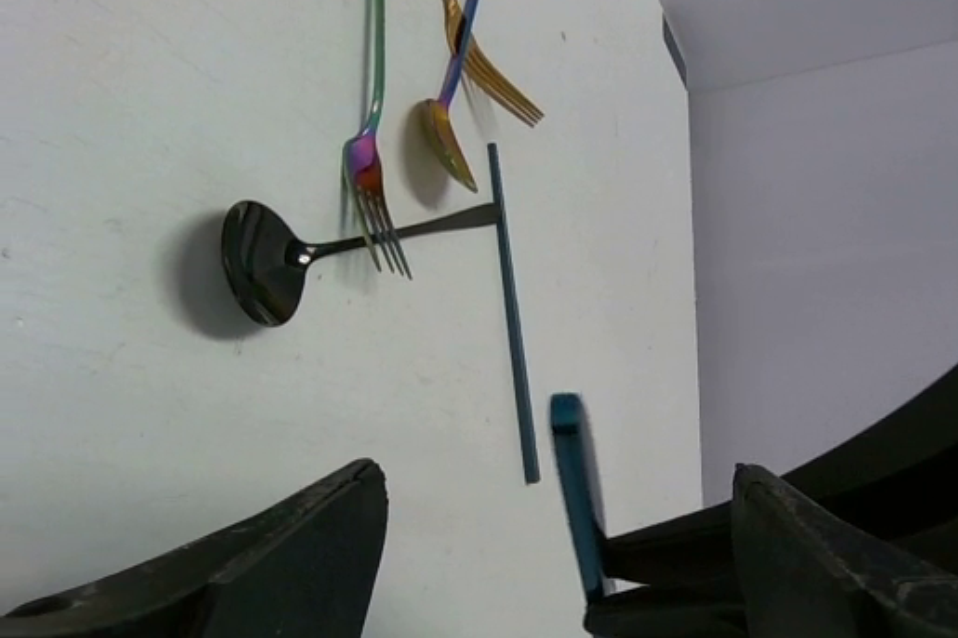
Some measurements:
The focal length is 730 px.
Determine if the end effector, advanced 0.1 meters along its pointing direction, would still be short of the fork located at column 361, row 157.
yes
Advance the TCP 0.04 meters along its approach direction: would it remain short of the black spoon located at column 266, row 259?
yes
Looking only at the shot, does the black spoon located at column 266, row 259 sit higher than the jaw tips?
yes
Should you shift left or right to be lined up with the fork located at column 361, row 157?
left
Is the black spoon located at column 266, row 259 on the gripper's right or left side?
left
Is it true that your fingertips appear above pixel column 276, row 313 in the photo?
no
